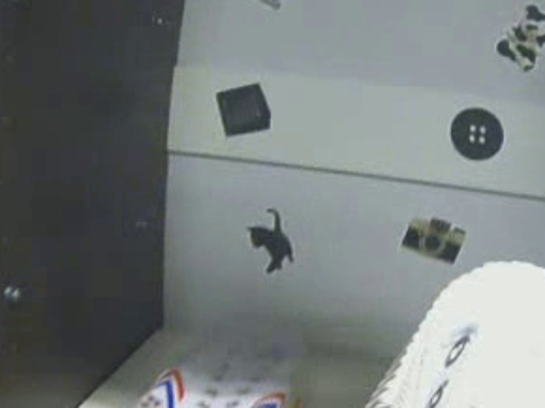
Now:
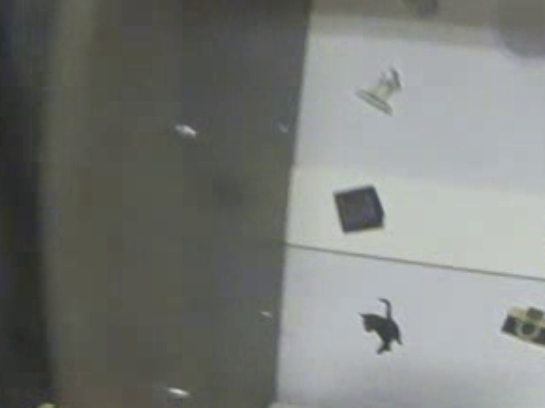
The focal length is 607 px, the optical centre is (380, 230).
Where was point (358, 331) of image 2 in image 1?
[246, 247]
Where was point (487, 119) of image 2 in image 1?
[382, 13]
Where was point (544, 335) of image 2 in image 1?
[450, 250]
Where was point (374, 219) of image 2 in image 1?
[260, 120]
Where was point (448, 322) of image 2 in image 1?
[343, 235]
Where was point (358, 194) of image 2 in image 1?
[241, 93]
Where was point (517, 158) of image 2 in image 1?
[417, 54]
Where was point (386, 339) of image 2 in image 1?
[276, 255]
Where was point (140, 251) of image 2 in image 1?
out of view
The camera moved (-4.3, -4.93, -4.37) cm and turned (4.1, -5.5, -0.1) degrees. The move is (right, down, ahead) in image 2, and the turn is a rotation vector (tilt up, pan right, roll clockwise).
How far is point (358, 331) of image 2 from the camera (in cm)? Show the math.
Match in image 1: (246, 247)
Lens distortion: too large to triangulate
Depth by eye ≈ 51.5 cm
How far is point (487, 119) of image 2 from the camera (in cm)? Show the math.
Match in image 1: (382, 13)
Lens distortion: too large to triangulate
Depth by eye ≈ 46.8 cm
